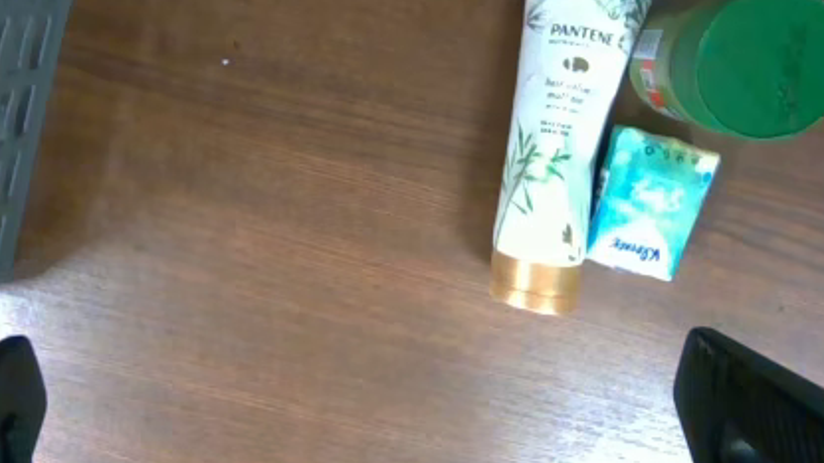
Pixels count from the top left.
For alignment with the green-lidded jar located at [743, 60], the direction of travel is right.
The distance from the camera to the green-lidded jar located at [743, 60] is 0.273 metres.
